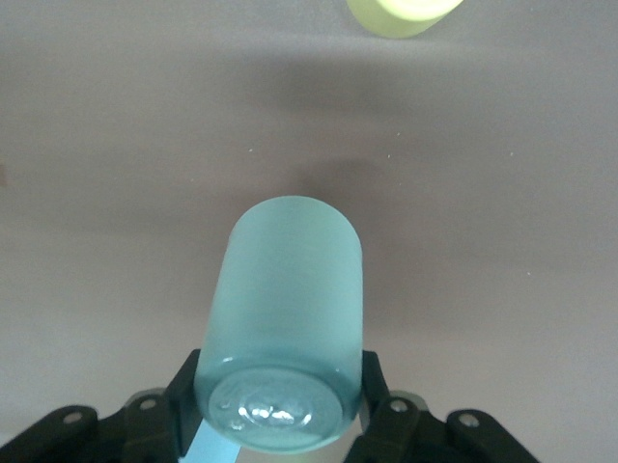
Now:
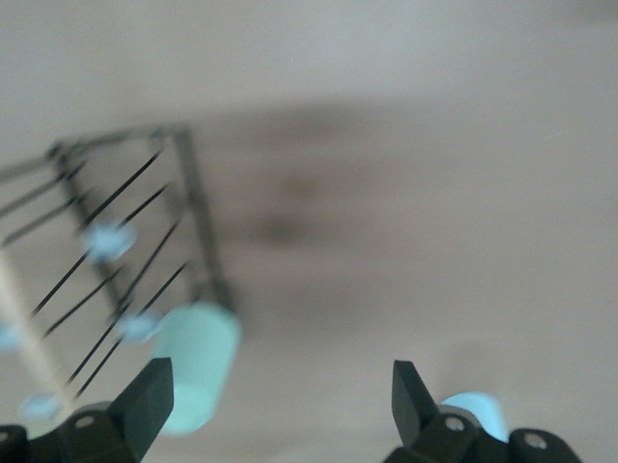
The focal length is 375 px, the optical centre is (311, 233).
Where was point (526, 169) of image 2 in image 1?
[231, 180]
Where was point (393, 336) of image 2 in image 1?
[130, 333]
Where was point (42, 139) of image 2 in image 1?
out of view
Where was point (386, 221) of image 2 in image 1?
[94, 215]
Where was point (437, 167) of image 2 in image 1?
[135, 165]
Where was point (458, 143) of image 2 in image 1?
[151, 141]
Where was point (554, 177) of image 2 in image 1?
[263, 194]
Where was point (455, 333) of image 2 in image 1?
[192, 339]
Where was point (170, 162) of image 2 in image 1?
out of view
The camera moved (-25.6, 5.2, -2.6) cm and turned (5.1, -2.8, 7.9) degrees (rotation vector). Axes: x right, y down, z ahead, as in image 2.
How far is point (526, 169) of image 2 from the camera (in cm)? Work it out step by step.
Same point in image 1: (231, 180)
Lens distortion: small
Without the rotation = (231, 180) rotated by (-5.1, 2.8, -7.9) degrees = (246, 224)
Parallax in x = 246 − 526 = -280 px
Pixels from centre = 246 − 311 = -65 px
Depth = (focal length × move right − pixels from centre × move ahead) / parallax = (375 × (-25.6) − (-65) × (-2.6)) / (-280) = (-9600 − 169) / (-280) = -9769 / (-280) = 34.9 cm
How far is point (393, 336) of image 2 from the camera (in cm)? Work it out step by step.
Same point in image 1: (130, 333)
Lens distortion: small
Without the rotation = (130, 333) rotated by (-5.1, 2.8, -7.9) degrees = (165, 390)
Parallax in x = 165 − 393 = -228 px
Pixels from centre = 165 − 311 = -146 px
Depth = (focal length × move right − pixels from centre × move ahead) / parallax = (375 × (-25.6) − (-146) × (-2.6)) / (-228) = (-9600 − 379.6) / (-228) = -9979.6 / (-228) = 43.8 cm
